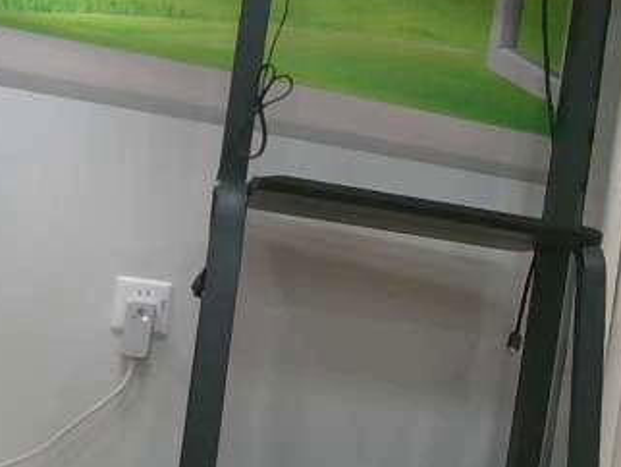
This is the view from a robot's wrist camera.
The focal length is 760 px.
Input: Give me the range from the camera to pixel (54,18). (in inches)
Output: 47 inches
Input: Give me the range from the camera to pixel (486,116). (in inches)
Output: 52 inches
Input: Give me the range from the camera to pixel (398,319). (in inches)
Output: 50 inches
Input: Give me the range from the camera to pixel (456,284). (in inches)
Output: 51 inches
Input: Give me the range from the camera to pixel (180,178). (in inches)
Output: 48 inches
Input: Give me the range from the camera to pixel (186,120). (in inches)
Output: 48 inches
